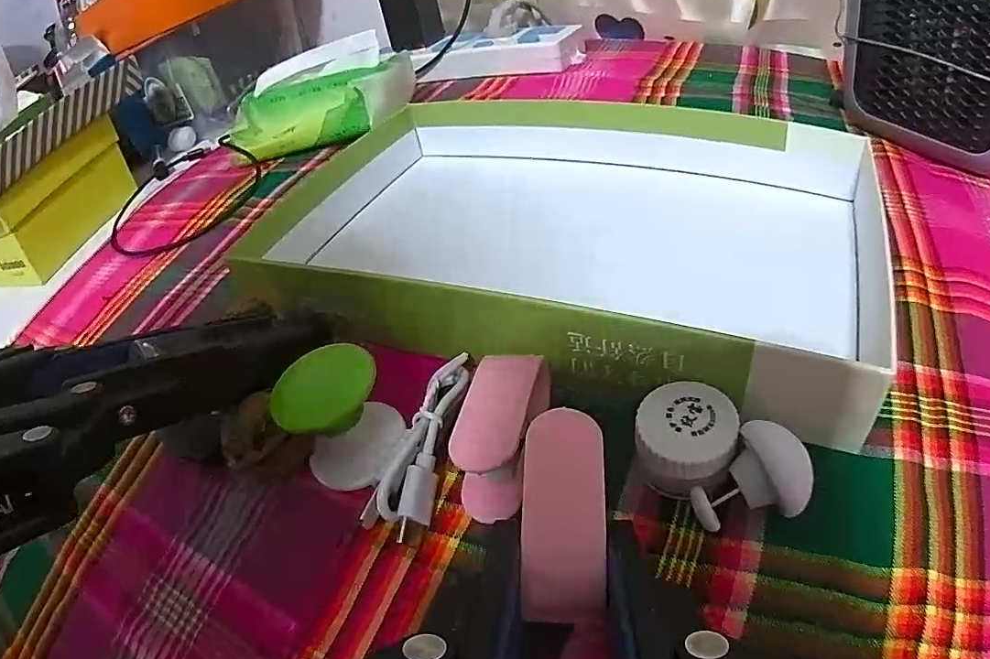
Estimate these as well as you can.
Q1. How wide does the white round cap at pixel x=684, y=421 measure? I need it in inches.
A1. 1.0

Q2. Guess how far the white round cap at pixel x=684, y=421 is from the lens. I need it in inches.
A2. 5.5

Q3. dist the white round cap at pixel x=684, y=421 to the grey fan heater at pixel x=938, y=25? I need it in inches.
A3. 11.0

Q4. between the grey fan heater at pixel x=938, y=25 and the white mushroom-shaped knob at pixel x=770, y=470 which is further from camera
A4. grey fan heater

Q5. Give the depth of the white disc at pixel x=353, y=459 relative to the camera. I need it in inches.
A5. 6.5

